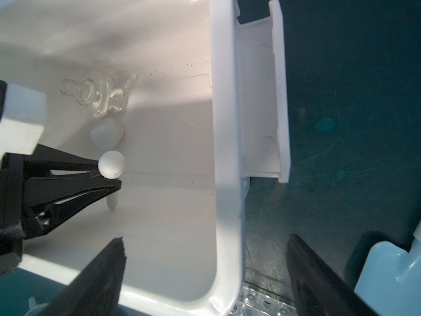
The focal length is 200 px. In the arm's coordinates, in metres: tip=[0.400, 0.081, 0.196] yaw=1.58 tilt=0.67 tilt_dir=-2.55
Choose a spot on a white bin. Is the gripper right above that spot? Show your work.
White bin: at (226, 122)
Where the gripper would land: (256, 184)
Gap right in the picture ≈ 0.012 m, ignoring height (the point only appears left of the landing spot because of the viewpoint)
Gap up in the picture ≈ 0.055 m
Picture right, in the arm's axes = (cos(yaw), sin(yaw)) = (cos(1.58), sin(1.58)) = (-0.009, 1.000)
Picture up, in the arm's axes = (-sin(yaw), cos(yaw)) = (-1.000, -0.009)
Move = gap right × picture right + gap up × picture up = 0.012 × (-0.009, 1.000) + 0.055 × (-1.000, -0.009) = (-0.055, 0.012) m
New position = tip + move = (0.400, 0.081) + (-0.055, 0.012) = (0.345, 0.093) m
Distance to move = √((-0.055)² + 0.012²) = 0.056 m
Lined up (within 0.02 m)? 0.056 ≥ 0.02, so no
